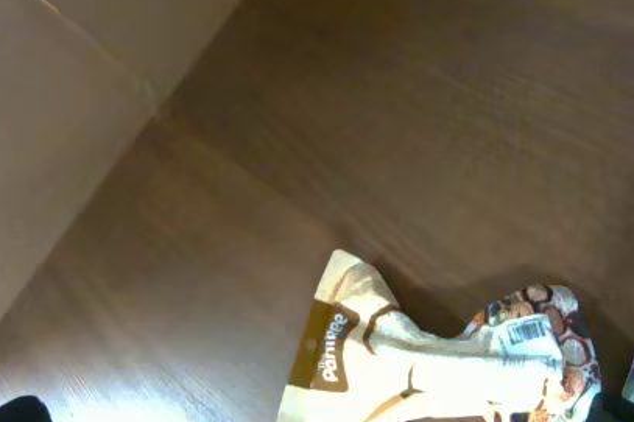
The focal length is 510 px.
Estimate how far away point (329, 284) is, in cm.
40.4
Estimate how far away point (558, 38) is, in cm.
43.1
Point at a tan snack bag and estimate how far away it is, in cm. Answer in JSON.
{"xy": [382, 376], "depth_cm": 36.0}
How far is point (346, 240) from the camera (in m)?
0.45
